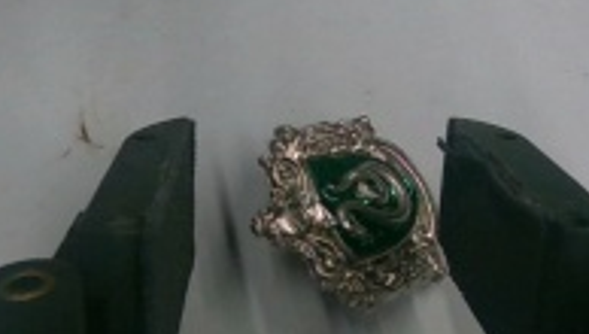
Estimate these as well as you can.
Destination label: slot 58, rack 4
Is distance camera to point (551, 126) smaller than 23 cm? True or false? true
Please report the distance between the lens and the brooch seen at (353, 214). about 10.6 cm
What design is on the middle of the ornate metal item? A curled, snake-like shape
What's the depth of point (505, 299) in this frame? about 8.1 cm
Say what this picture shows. An ornate metal ornament lies on a pale surface between two dark gripper jaws.
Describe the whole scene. Two dark gripper fingers come in from the left and right, with a gap between them. In the gap is a shiny, decorative metal piece with a green center. The surface behind it is plain and greyish white, with a small brown mark on the left.
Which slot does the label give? Slot 58
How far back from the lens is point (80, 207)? about 11.0 cm
